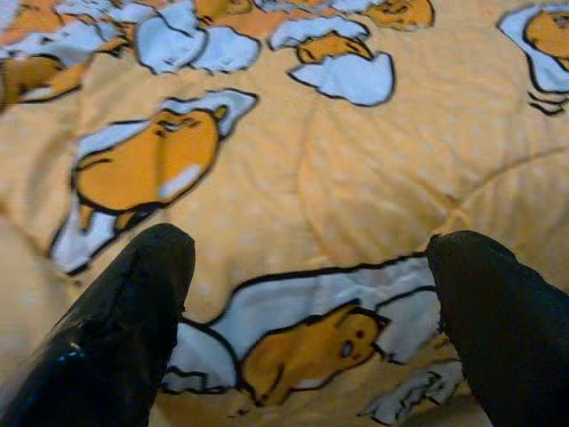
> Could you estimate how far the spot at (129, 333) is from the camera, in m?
Approximately 0.063m.
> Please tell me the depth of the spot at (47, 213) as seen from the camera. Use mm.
293mm, roughly.
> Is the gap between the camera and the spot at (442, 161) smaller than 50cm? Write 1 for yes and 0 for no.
1
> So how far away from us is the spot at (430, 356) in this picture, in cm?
Approximately 41.4cm.
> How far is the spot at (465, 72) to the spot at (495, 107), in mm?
I get 71mm.
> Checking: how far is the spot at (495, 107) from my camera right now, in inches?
That's 14.8in.
